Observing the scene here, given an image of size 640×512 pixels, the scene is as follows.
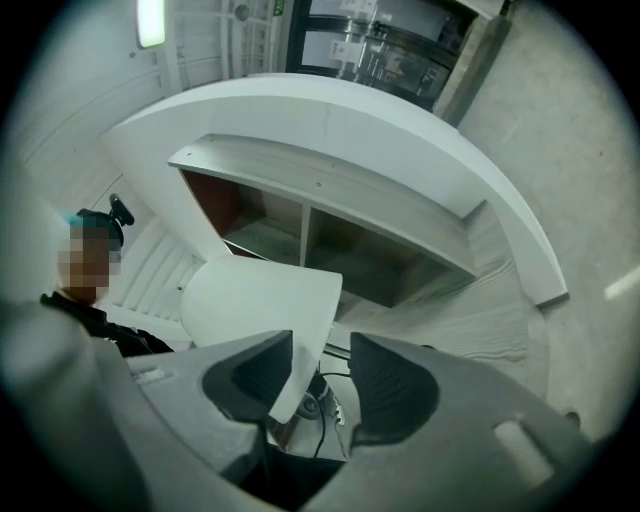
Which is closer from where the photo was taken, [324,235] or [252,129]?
[252,129]

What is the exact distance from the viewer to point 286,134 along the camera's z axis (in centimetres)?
22.9

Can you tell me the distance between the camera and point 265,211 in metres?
0.449

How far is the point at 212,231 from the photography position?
2.424ft

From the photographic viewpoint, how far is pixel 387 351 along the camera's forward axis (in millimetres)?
71

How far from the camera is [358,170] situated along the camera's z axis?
0.230 metres

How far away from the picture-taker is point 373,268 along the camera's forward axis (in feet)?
1.427

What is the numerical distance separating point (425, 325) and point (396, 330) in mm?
99

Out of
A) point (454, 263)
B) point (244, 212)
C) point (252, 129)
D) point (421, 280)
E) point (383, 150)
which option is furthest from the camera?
point (244, 212)

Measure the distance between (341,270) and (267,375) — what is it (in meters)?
0.358

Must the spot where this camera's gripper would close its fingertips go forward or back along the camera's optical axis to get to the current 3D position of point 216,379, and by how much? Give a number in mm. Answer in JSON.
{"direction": "back", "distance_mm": 65}

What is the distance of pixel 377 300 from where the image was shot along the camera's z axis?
15.61 inches

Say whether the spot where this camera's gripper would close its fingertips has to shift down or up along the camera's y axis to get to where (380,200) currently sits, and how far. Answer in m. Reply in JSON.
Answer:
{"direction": "up", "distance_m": 0.134}

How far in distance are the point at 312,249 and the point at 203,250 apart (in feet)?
4.620

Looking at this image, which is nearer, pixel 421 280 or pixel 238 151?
pixel 238 151

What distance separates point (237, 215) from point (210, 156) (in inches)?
10.18

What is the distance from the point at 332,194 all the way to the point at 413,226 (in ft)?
0.390

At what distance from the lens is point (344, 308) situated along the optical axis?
90.6 centimetres

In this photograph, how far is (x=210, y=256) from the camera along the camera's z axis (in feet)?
4.335

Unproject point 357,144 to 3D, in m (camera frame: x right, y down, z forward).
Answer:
(0.059, -0.185, 0.210)

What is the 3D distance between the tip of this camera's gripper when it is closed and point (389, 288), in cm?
37.1

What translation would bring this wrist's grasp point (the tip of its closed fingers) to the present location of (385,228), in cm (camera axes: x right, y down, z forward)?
(8.6, -8.8, 6.9)

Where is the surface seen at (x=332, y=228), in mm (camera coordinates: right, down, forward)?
(30, -77, 400)

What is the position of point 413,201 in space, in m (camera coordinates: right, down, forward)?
(0.151, -0.091, 0.216)

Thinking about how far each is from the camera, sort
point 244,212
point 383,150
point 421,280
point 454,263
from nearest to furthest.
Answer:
point 454,263
point 383,150
point 421,280
point 244,212

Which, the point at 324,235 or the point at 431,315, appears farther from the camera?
the point at 324,235

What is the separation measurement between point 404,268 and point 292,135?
0.429m
